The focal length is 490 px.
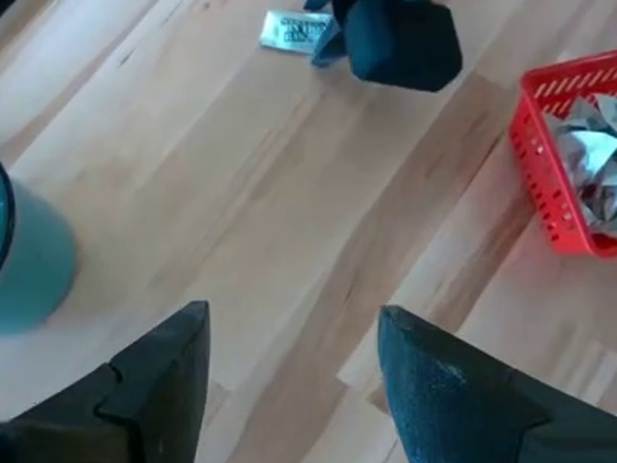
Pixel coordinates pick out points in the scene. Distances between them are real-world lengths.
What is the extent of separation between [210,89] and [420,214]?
0.565ft

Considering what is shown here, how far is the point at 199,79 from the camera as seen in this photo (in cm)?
35.3

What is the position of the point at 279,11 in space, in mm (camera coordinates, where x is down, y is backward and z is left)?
(-166, -371, 22)

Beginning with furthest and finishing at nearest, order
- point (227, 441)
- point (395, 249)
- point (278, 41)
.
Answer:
point (278, 41)
point (395, 249)
point (227, 441)

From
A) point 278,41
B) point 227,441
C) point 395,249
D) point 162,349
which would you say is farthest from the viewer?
point 278,41

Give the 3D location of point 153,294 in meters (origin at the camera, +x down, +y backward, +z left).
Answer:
(0.041, -0.311, 0.102)

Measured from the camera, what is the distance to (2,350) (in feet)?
0.970

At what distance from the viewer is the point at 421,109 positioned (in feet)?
1.166

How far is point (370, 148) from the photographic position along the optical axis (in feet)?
1.134

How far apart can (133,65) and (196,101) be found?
0.189 ft

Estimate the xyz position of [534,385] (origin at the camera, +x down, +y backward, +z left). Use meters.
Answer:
(0.022, -0.073, -0.032)

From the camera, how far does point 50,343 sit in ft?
0.980

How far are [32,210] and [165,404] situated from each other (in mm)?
232

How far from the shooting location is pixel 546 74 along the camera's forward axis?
0.990ft

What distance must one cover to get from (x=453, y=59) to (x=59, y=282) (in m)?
0.272

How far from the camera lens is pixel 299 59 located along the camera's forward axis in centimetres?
36.1

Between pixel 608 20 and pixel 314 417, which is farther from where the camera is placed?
pixel 608 20

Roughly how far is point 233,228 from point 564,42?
0.274 m

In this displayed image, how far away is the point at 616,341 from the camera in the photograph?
0.318m

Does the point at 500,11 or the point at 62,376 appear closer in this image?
the point at 62,376

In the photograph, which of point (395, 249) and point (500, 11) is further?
point (500, 11)

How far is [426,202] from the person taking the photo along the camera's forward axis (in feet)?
1.105

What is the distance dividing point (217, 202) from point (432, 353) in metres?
0.263
